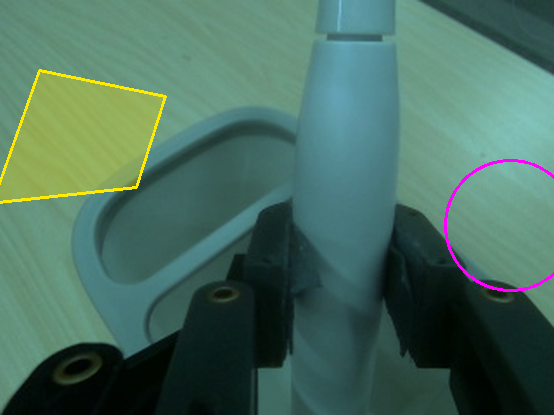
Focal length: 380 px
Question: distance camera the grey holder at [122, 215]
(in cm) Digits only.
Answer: 11.3

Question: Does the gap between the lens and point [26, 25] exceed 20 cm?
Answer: yep

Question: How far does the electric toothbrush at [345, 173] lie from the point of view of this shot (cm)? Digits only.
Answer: 8.1

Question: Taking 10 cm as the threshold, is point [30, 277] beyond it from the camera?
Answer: yep

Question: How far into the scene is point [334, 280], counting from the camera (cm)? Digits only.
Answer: 8.8

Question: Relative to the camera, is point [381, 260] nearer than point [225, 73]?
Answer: yep

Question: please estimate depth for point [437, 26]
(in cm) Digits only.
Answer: 32.3

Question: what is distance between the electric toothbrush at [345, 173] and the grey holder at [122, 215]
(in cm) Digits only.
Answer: 6.9

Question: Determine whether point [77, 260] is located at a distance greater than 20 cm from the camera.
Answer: nope

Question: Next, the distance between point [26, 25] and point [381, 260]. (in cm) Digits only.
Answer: 37.4

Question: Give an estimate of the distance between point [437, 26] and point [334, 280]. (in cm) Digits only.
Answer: 32.2

